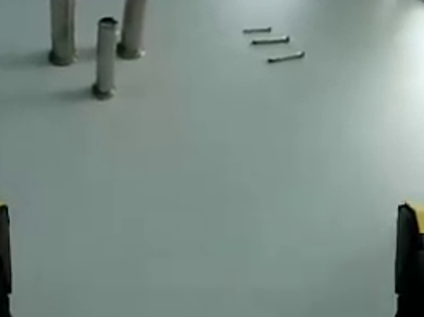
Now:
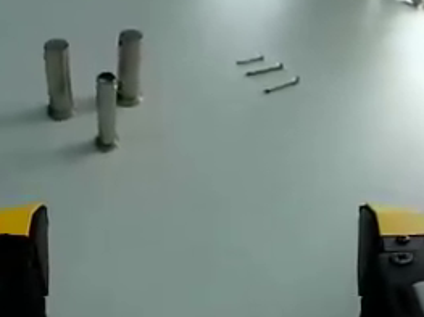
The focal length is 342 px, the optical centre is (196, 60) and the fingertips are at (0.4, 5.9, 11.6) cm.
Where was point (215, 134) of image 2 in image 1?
[214, 96]
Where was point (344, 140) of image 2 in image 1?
[345, 120]
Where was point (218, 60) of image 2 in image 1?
[227, 29]
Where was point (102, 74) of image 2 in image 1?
[104, 19]
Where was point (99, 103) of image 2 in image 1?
[99, 50]
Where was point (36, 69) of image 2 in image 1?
[41, 18]
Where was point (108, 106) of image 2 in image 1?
[108, 54]
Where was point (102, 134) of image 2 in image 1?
[99, 82]
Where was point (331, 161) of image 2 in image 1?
[330, 139]
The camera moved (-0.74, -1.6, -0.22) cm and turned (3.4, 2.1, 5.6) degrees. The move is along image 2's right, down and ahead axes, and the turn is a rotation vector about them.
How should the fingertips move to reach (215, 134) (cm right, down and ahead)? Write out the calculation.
In image 1: (214, 96)
Lens distortion: small
Without the rotation = (214, 96) rotated by (-3.4, -2.1, -5.6) degrees = (206, 115)
Parallax in y = 115 - 134 = -19 px
Pixels from centre = 115 - 60 = 55 px
Depth = (focal length * move down - pixels from centre * move ahead) / parallax = (342 * (-1.6) - 55 * (-0.22)) / (-19) = (-547.2 - (-12.1)) / (-19) = -535.1 / (-19) = 28.2 cm
Right of the camera = (x - centre x) * depth / focal length = (215 - 196) * 28.2 / 342 = 1.6 cm
Down from the camera = (y - centre y) * depth / focal length = (134 - 60) * 28.2 / 342 = 6.1 cm
From the fingertips = (right, down, depth) - fingertips = (1.6, 6.1, 28.2) - (0.4, 5.9, 11.6) = (1.2, 0.2, 16.6) cm
Between the fingers? no
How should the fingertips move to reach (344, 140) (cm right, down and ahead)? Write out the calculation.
In image 1: (345, 120)
Lens distortion: too large to triangulate
Estimated depth: about 29.2 cm
Right of the camera: about 13.8 cm
Down from the camera: about 7.5 cm
From the fingertips = (right, down, depth) - fingertips = (13.8, 7.5, 29.2) - (0.4, 5.9, 11.6) = (13.4, 1.6, 17.6) cm
Between the fingers? no
